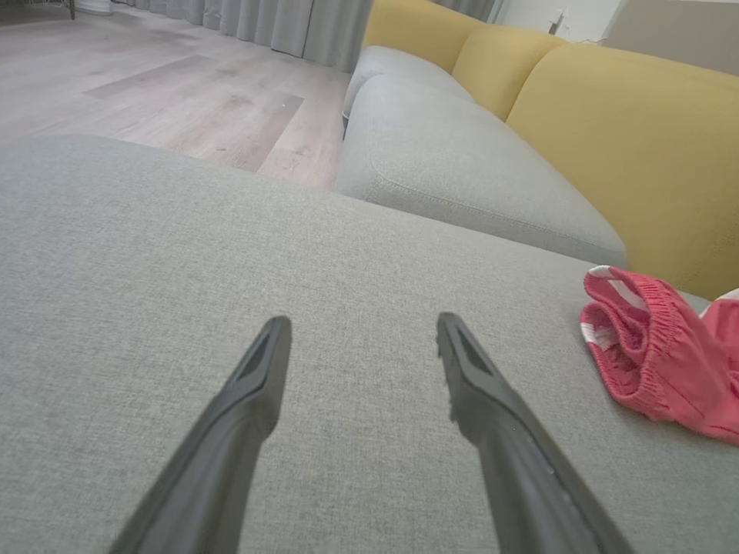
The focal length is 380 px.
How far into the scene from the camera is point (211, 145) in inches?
53.71

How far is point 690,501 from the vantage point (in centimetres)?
22.0

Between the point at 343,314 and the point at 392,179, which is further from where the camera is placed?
the point at 392,179

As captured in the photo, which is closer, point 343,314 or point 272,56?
point 343,314

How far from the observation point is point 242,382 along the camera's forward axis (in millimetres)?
80

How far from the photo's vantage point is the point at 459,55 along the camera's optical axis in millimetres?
2588

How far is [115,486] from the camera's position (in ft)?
0.481

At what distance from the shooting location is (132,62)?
1.886 meters

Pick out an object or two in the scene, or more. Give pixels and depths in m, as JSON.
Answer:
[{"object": "garment", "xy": [701, 362], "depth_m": 0.249}, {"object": "grey sofa seat", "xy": [455, 169], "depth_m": 0.708}]

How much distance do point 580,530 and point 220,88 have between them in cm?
232.4

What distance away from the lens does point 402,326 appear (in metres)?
0.266

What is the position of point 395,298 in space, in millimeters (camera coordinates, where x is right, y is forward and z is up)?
(20, 289, -17)

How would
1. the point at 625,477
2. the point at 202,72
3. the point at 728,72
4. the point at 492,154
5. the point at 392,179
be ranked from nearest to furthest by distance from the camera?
the point at 625,477, the point at 392,179, the point at 492,154, the point at 728,72, the point at 202,72

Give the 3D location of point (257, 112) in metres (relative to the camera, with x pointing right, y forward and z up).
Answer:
(-0.536, 1.810, 0.786)

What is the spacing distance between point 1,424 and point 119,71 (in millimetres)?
2113

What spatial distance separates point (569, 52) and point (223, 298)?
5.062 ft

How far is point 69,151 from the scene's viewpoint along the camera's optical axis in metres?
0.354

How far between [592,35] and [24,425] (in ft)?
7.434
